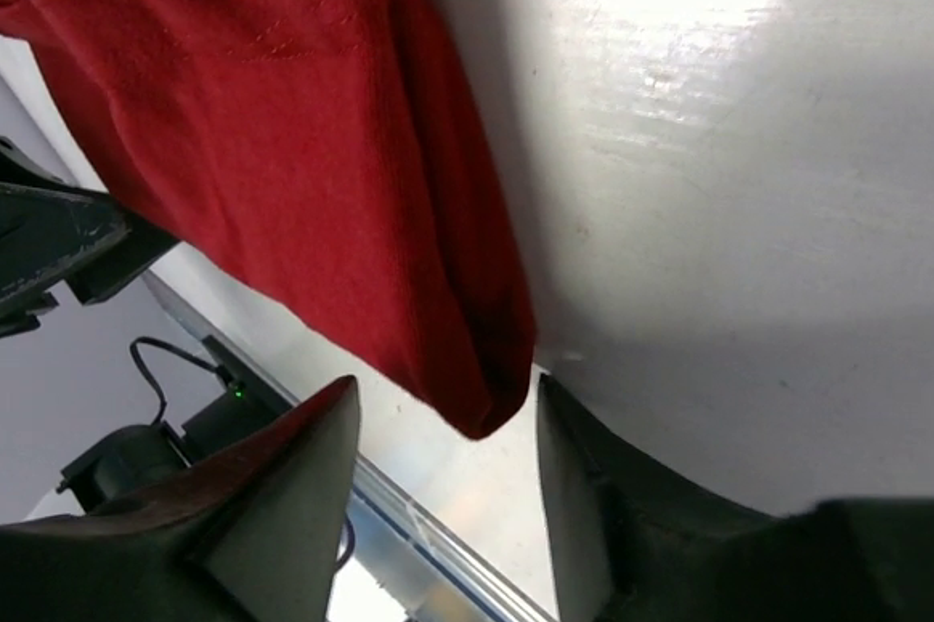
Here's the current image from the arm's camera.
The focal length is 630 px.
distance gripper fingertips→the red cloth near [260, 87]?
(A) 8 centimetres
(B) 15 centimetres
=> A
